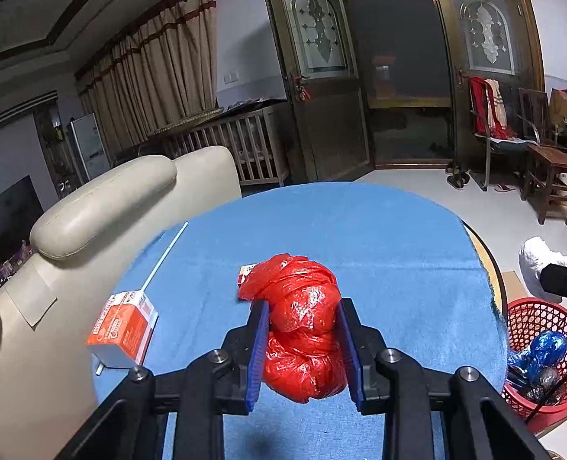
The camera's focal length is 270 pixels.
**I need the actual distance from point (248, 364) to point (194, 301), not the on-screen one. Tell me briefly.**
About 44.8 cm apart.

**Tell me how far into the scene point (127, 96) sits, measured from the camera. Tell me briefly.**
Point (127, 96) sits about 294.7 cm away.

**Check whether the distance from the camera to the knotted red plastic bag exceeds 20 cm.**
Nope.

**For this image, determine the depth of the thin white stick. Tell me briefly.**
Around 68.3 cm.

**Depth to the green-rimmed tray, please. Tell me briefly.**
No green-rimmed tray in view, so I can't say.

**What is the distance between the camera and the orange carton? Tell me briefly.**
35.3 cm.

